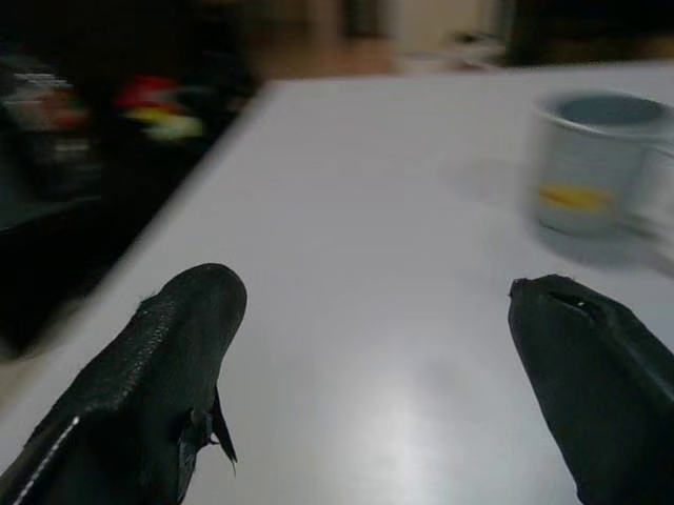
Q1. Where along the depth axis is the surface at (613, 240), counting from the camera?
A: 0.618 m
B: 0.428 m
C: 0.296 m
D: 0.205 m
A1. C

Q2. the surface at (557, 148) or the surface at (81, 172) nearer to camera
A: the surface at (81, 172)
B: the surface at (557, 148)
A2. B

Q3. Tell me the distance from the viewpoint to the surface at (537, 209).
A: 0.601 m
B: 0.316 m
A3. B

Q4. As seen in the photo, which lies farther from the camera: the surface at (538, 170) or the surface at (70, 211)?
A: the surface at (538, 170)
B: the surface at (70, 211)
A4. B

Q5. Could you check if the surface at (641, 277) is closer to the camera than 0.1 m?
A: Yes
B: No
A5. B

